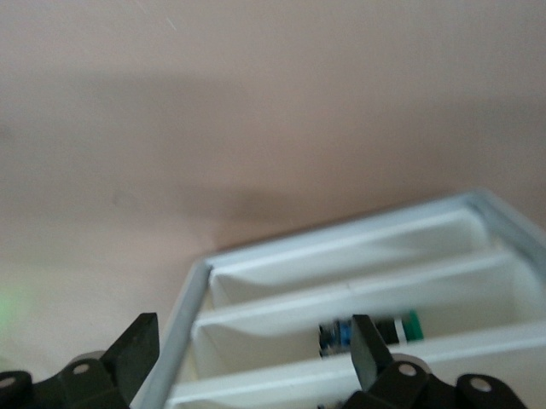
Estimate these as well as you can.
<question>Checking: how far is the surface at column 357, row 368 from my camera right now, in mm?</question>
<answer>139 mm</answer>
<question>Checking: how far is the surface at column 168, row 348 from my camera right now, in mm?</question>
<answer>244 mm</answer>
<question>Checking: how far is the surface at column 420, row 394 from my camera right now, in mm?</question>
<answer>94 mm</answer>
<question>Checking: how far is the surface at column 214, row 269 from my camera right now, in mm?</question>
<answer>334 mm</answer>
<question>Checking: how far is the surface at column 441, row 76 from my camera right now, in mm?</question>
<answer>259 mm</answer>
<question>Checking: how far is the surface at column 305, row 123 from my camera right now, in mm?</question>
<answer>286 mm</answer>
